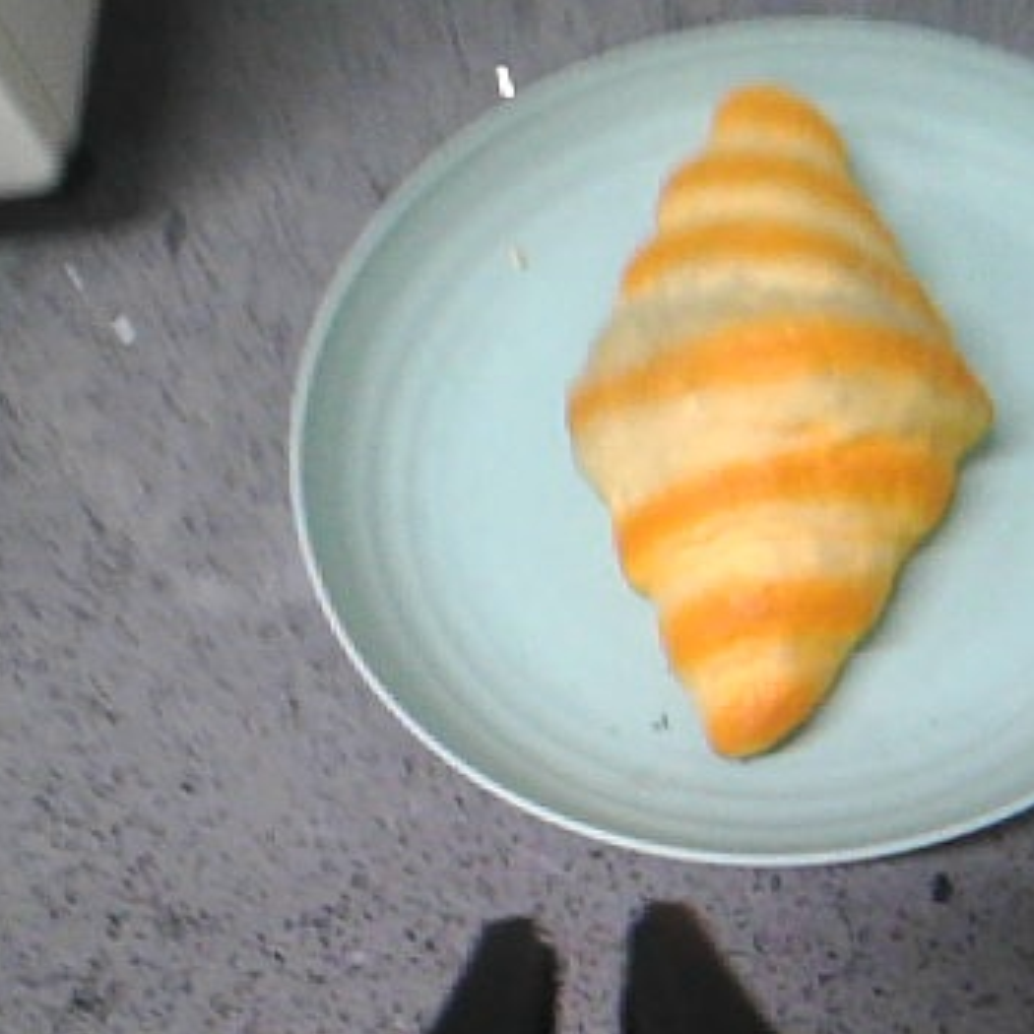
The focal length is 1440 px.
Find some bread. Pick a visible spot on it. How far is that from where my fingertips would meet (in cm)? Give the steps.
Where the fingertips would meet: pixel (607, 1021), depth ~ 11.7 cm
Bread: pixel (775, 400), depth ~ 26.9 cm
Forward = object depth - fingertip depth = 26.9 - 11.7 = 15.2 cm
Right of the fingertips ~ 3.2 cm
Down from the fingertips ~ -7.4 cm
Distance = sqrt(forward**2 + right**2 + down**2) = sqrt(15.2**2 + 3.2**2 + (-7.4)**2) = 17.2 cm
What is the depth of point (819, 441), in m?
0.269
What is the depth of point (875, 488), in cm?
27.3
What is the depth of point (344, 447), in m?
0.315
